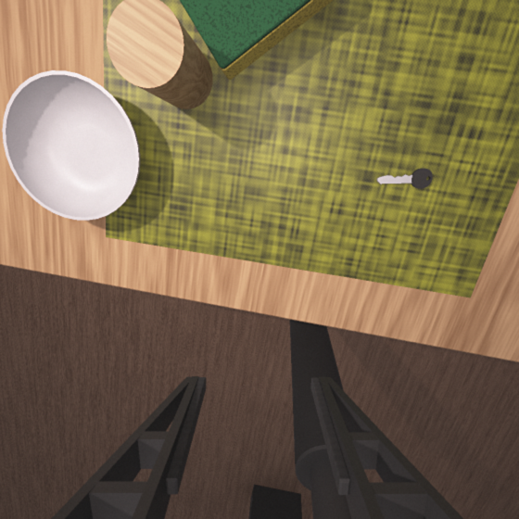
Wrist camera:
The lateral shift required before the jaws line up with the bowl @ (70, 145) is 7.6 inches left.
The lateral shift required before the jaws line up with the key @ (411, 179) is 5.9 inches right.
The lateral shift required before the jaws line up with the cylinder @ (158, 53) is 2.7 inches left.
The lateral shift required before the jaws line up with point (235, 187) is 1.0 inches left.
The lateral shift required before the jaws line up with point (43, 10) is 7.9 inches left.
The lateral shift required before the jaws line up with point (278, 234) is 0.8 inches right.
